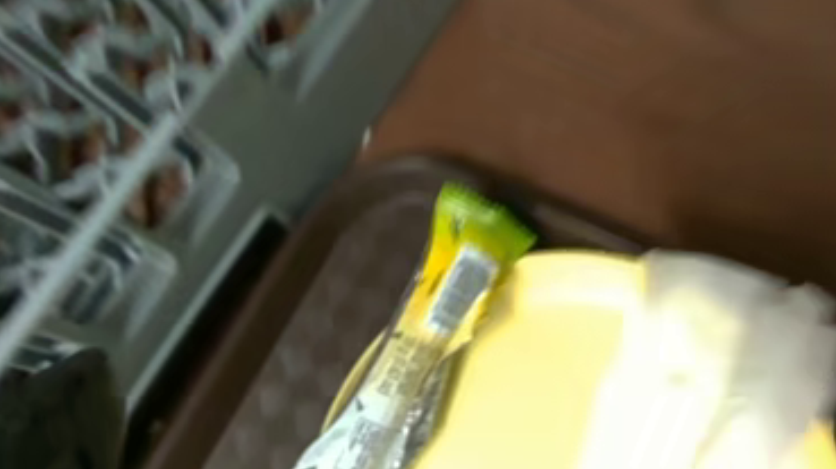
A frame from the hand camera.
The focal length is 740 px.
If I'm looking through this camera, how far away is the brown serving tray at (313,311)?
~31.1 cm
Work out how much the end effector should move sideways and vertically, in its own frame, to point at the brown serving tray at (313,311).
6.8 cm left, 12.1 cm down
